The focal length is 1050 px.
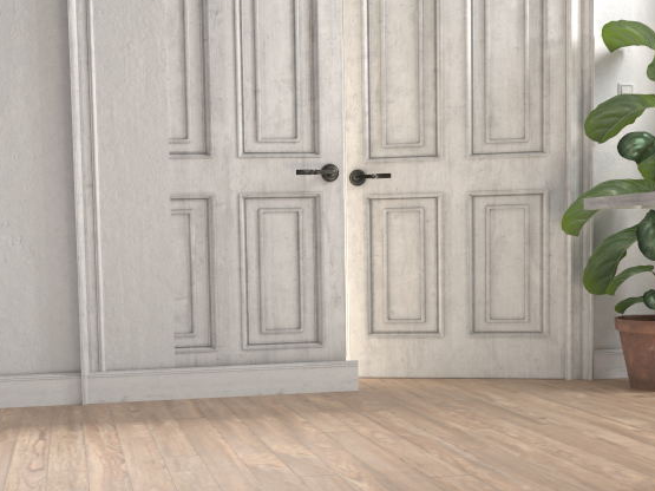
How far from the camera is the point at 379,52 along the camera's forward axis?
518cm

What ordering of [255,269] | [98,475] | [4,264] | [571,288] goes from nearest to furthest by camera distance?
[98,475] < [4,264] < [255,269] < [571,288]

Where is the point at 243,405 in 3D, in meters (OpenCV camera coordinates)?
(-0.35, 0.67, 4.35)

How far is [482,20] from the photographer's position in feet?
16.7

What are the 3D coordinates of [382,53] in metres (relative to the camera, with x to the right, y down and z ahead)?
(0.26, -0.92, 5.17)

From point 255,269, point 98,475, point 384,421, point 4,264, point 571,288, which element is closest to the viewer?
point 98,475

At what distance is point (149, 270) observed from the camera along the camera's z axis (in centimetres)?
454

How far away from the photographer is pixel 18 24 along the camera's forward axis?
441 cm

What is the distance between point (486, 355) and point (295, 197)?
1231 millimetres

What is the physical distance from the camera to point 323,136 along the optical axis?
4.75 m

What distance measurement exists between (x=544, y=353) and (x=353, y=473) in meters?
2.23

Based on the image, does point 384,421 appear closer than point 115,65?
Yes

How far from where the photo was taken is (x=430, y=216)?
5.15 m

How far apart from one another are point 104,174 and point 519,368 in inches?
85.2

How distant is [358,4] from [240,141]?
3.34 feet

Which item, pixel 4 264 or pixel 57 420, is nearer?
pixel 57 420

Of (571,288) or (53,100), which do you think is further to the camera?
(571,288)

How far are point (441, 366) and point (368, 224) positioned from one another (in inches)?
30.7

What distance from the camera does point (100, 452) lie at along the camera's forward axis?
3.38 meters

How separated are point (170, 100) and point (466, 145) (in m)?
1.44

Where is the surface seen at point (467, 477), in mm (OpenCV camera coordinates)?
(401, 663, 2981)

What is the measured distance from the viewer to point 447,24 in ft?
16.8

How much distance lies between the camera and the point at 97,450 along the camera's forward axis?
3419 mm
